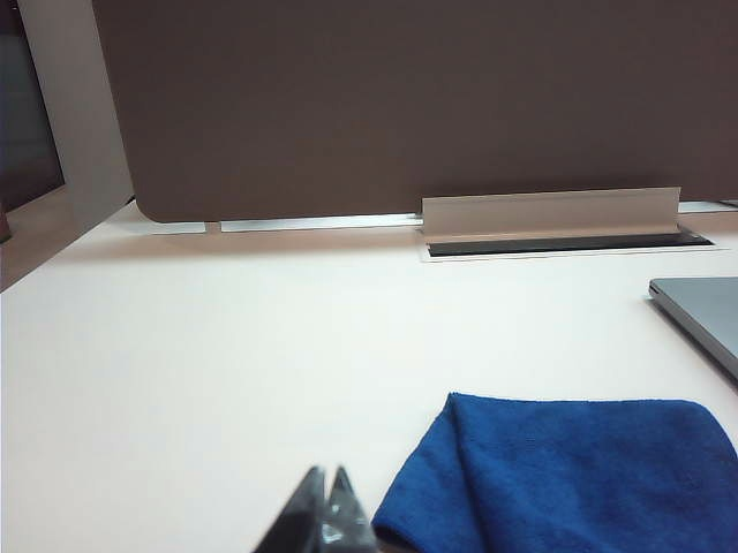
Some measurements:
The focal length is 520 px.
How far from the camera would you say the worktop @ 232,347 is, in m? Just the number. 0.495
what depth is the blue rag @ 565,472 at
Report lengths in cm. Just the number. 31.7
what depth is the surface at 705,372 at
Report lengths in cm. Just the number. 42.7
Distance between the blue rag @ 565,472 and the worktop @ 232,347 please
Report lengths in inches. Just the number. 12.3
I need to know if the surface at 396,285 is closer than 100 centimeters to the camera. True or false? true
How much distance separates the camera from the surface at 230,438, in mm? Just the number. 376
